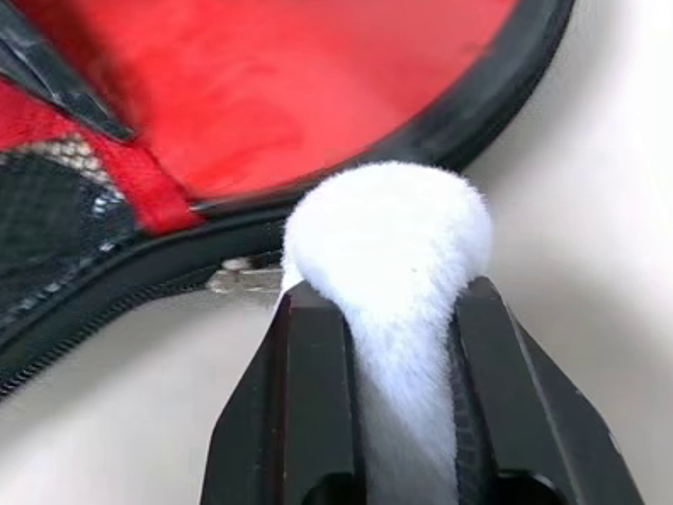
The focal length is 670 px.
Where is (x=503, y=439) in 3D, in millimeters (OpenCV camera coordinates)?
(15, 17, 62)

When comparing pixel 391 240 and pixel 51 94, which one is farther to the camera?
pixel 51 94

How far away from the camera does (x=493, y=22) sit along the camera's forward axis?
0.15 metres

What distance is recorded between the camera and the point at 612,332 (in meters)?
0.14

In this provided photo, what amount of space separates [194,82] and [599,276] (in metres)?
0.10

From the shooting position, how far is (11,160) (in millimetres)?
149

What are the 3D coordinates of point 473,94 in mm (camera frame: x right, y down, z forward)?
(30, -35, 149)

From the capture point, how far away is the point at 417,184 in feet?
0.29

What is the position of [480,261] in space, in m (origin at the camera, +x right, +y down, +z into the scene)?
(0.019, 0.001, 0.088)

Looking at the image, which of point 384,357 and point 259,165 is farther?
point 259,165

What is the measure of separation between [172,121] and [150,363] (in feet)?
0.18

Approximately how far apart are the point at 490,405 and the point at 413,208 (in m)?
0.03

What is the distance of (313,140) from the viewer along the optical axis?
0.14 meters

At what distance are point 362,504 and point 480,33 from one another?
0.12 meters

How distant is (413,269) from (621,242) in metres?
0.09

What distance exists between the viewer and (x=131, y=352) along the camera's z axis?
6.05 inches

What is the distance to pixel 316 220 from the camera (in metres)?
0.09

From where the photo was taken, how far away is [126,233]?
0.14 m

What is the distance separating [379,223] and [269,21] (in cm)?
9.2

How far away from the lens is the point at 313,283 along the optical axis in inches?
3.32

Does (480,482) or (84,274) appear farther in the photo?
(84,274)
